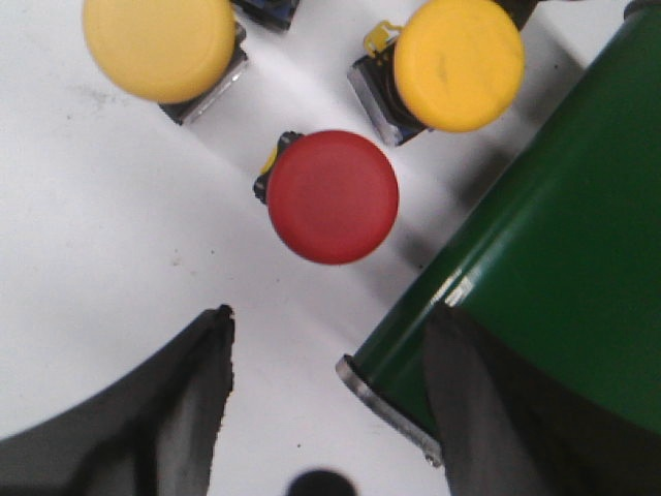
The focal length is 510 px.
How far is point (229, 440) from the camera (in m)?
0.227
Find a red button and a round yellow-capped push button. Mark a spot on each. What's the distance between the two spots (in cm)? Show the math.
Red button: pixel (332, 193), depth ≈ 14.3 cm
Round yellow-capped push button: pixel (163, 51), depth ≈ 13.3 cm
Difference in the image plane ≈ 5.7 cm
Depth difference = 14.3 - 13.3 = 1.0 cm
Distance = √(difference in the image plane² + depth difference²) = √(5.7² + 1.0²) = 5.8 cm
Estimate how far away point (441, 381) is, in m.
0.113
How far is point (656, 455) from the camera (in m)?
0.064
